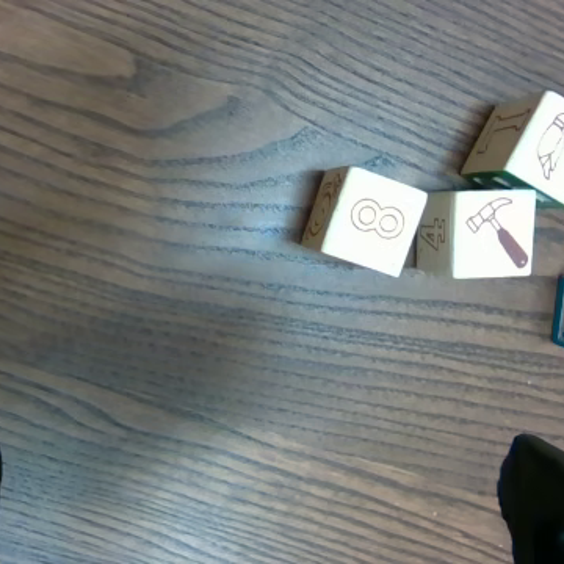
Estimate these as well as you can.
gripper tip distance to the bird cube near 542,140 ... 15.5 centimeters
the hammer cube near 475,229 alignment move from the tool axis ... right: 8.5 centimeters, up: 1.2 centimeters
the hammer cube near 475,229 forward offset from the gripper tips along the gripper's axis ... 9.3 centimeters
